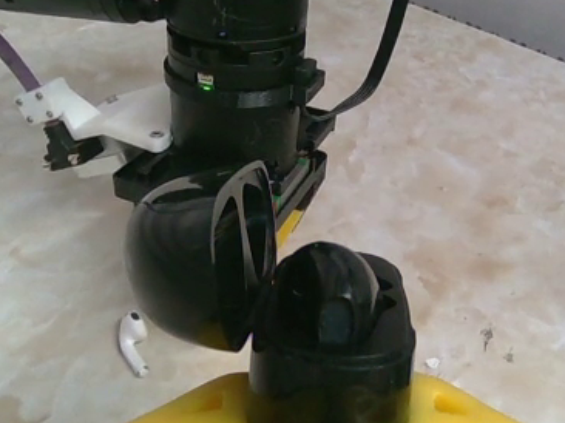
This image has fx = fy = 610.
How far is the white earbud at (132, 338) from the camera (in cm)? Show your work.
Actual span ~ 3.1 cm
Opposite edges: (132, 311), (132, 372)
Span in the image = 372 - 311 = 61 px
Distance from the camera = focal length * actual span / span in the image = 610 * 3.1 / 61 = 31.0 cm
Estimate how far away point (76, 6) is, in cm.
22.7
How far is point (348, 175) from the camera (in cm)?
43.3
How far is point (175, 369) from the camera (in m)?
0.297
